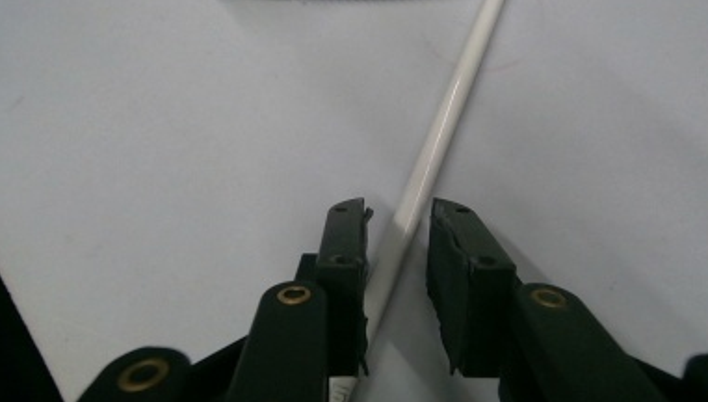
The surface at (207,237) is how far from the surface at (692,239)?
131 mm
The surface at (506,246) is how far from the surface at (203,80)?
109 mm
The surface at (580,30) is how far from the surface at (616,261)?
71 mm
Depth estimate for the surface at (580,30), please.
123 mm
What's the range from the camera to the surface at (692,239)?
102 mm
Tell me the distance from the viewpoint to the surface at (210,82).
135 mm
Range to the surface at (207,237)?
120 mm
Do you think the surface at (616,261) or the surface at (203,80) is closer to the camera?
The surface at (616,261)
